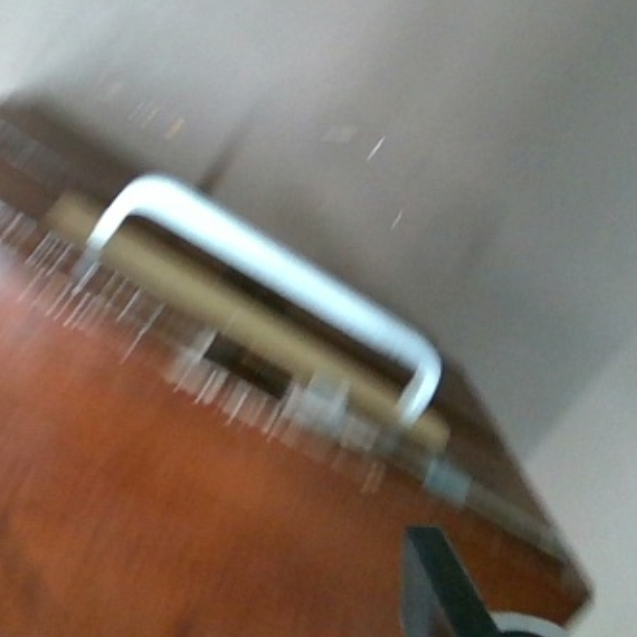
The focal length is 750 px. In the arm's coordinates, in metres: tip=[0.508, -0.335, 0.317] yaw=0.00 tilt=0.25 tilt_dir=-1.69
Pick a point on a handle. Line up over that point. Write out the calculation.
Handle: at (158, 197)
Spot straight below the gripper: (229, 191)
Error right in the image ≈ -0.026 m
Error up in the image ≈ 0.034 m
Image right, in the arm's axes = (cos(yaw), sin(yaw)) = (cos(0.00), sin(0.00)) = (1.000, 0.000)
Image up, in the arm's axes = (-sin(yaw), cos(yaw)) = (0.000, 1.000)
Move = error right × image right + error up × image up = -0.026 × (1.000, 0.000) + 0.034 × (0.000, 1.000) = (-0.026, 0.034) m
Goal = tip + move = (0.508, -0.335) + (-0.026, 0.034) = (0.482, -0.301) m
Length of the move = √((-0.026)² + 0.034²) = 0.043 m
Lined up before the move (within 0.02 m)? 0.043 ≥ 0.02, so no
